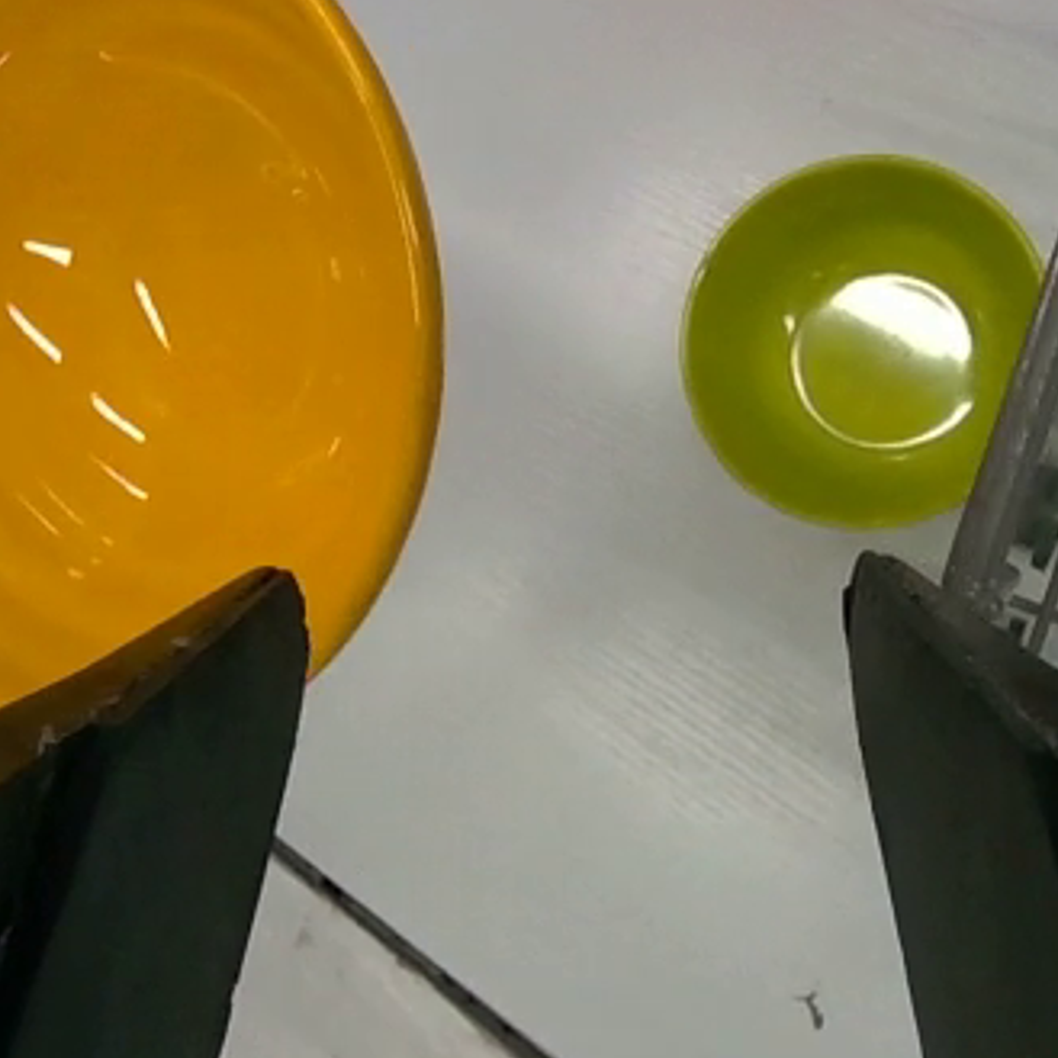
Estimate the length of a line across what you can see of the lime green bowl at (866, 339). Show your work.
Actual span ≈ 11.3 cm
Opposite edges: (788, 510), (912, 158)
Span in the image = √((912 - 788)² + (510 - 158)²) = 373 px
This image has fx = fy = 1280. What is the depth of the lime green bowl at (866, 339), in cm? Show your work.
Distance from the camera = focal length · actual span / span in the image = 1280 · 11.3 / 373 = 38.8 cm
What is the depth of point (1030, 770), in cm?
8.5
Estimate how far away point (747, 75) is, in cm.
44.8
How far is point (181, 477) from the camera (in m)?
0.194
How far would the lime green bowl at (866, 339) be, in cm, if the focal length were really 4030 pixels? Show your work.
Distance from the camera = focal length · actual span / span in the image = 4030 · 11.3 / 373 = 122.1 cm
